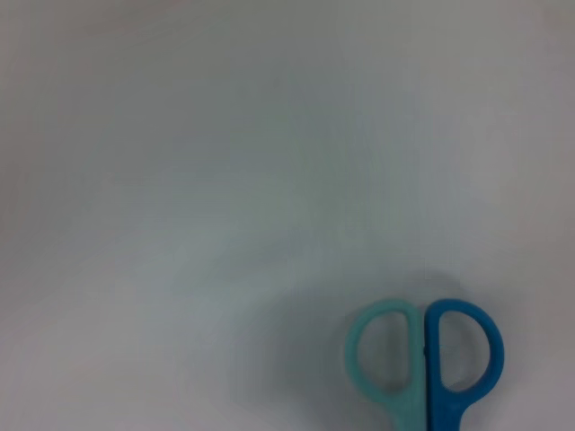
At what distance from the camera does the point at (363, 303) appear?
0.198 m
How far away from the viewer does the point at (223, 381) sit?
0.193 m
Please report the distance between the lens and the point at (510, 164).
0.207 m
How far off is the point at (299, 210) from whoever took this picture?
0.203 m
Let me know whether the point at (262, 76) is farther from the camera than 0.1 m. True or false?
true
Camera distance of the point at (559, 389)?
0.194 m
How far are the point at (299, 210) and the point at (262, 76) from each other?
0.054 m
